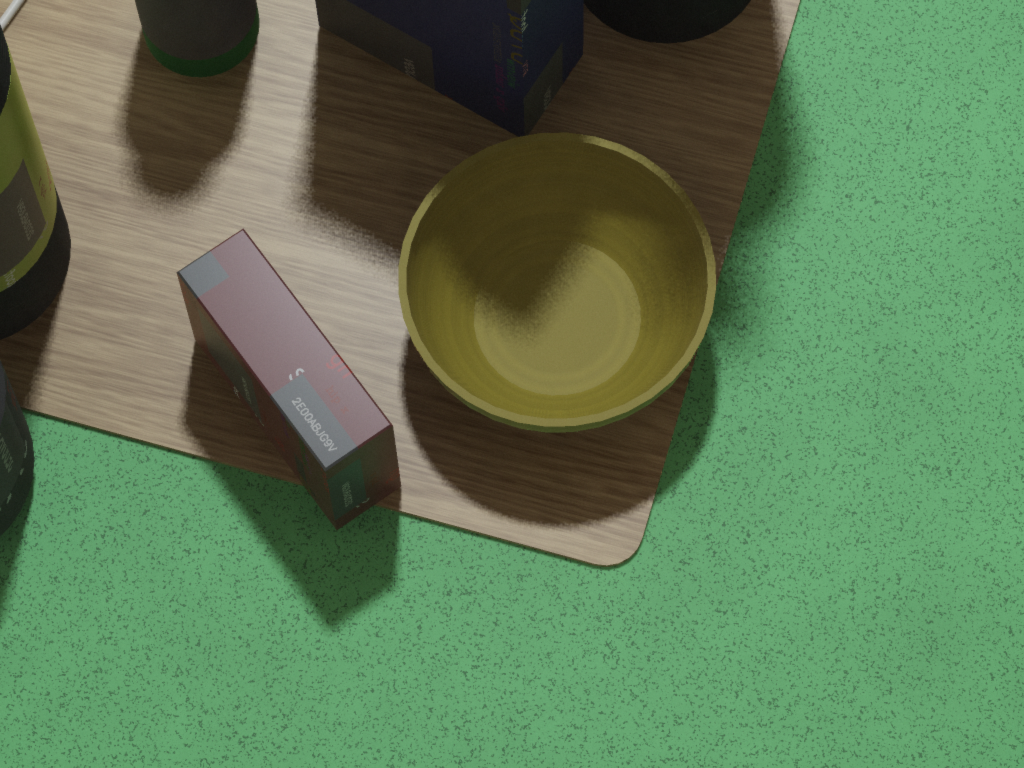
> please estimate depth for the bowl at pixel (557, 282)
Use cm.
129
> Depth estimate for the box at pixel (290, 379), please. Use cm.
121
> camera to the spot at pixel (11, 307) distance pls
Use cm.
127
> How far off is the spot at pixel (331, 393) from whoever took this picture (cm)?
121
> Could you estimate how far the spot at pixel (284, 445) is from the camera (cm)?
125
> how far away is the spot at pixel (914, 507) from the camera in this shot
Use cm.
126
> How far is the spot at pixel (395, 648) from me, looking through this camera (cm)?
125
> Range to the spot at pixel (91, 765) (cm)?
123
